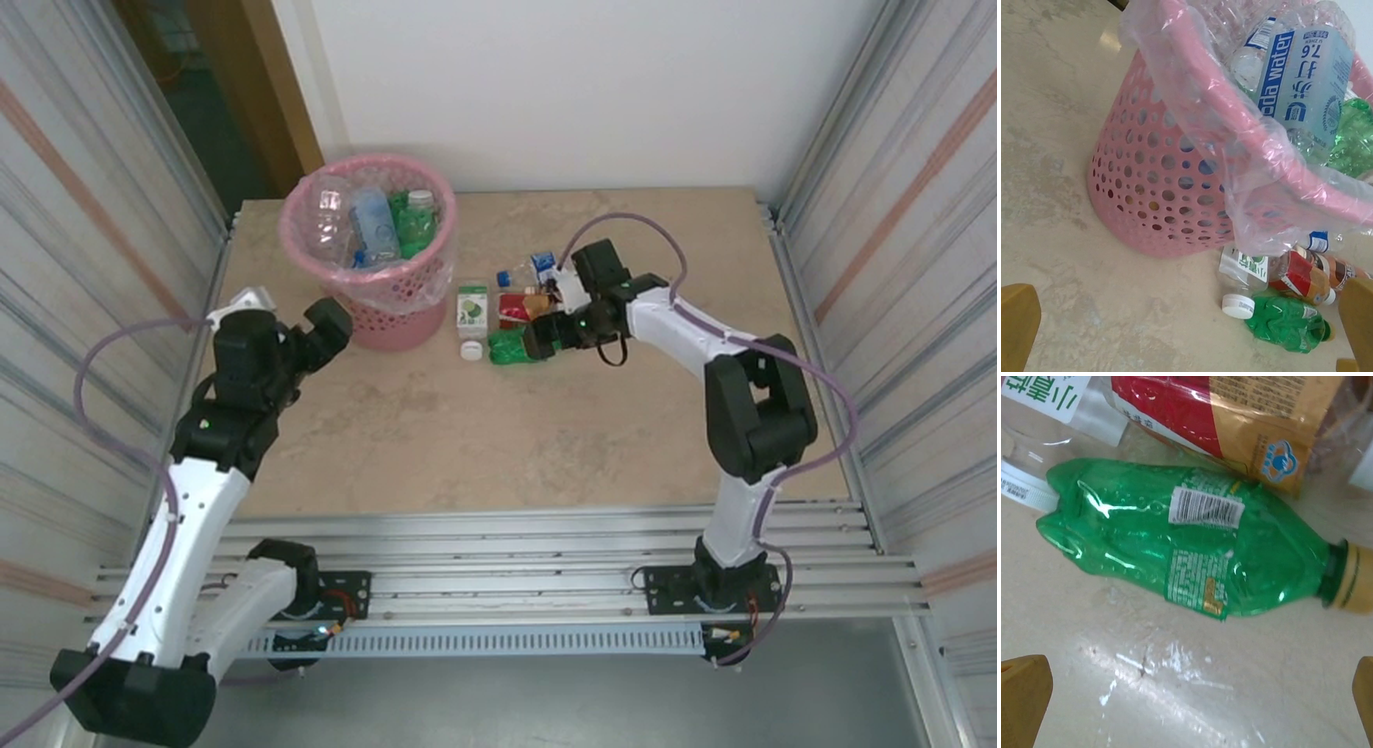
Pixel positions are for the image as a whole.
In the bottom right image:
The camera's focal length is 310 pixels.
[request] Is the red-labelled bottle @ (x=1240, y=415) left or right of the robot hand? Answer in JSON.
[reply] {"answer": "right"}
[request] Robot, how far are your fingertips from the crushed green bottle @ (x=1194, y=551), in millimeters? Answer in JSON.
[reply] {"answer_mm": 60}
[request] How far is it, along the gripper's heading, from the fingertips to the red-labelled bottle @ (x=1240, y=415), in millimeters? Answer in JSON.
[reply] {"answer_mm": 57}
